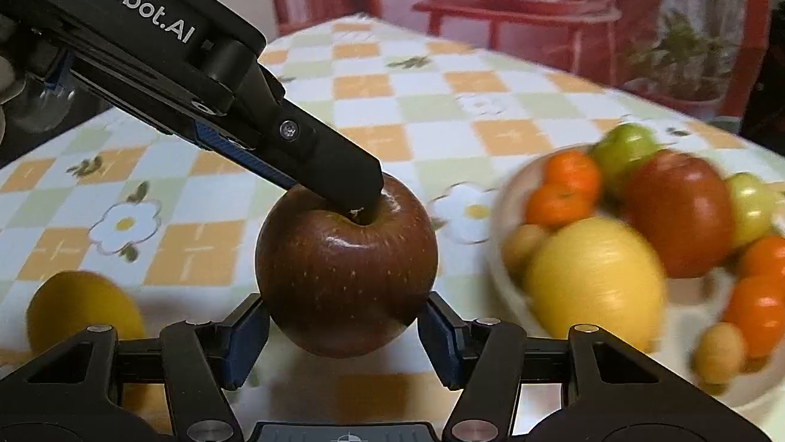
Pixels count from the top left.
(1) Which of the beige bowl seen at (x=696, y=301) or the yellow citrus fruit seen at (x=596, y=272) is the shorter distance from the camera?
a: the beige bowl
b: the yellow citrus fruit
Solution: b: the yellow citrus fruit
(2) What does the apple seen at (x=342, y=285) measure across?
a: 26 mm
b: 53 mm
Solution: b: 53 mm
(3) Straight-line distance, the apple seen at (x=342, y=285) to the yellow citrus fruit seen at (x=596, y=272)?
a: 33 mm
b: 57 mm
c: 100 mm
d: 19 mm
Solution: c: 100 mm
